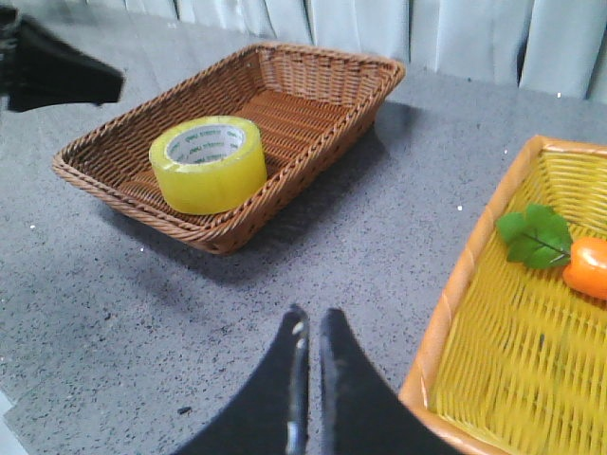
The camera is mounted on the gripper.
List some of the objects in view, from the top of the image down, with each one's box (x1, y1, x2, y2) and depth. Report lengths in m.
1. brown wicker basket: [53, 43, 404, 254], 0.603 m
2. yellow tape roll: [149, 116, 267, 214], 0.429 m
3. yellow basket: [400, 136, 607, 455], 0.306 m
4. orange toy carrot: [496, 204, 607, 300], 0.341 m

